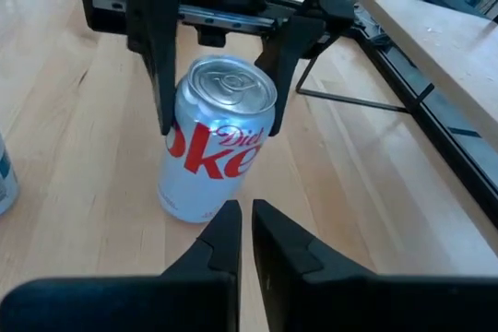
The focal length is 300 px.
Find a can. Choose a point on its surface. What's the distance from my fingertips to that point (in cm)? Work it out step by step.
Where the fingertips would meet: at (244, 217), depth ≈ 10.9 cm
Can: at (227, 93), depth ≈ 16.6 cm
Forward = object depth − fingertip depth = 16.6 − 10.9 = 5.7 cm
Right of the fingertips ≈ -0.4 cm
Down from the fingertips ≈ -5.9 cm
Total distance = √(forward² + right² + down²) = √(5.7² + (-0.4)² + (-5.9)²) = 8.2 cm
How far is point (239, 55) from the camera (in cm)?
46.2
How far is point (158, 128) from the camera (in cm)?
31.3
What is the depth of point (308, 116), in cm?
40.0
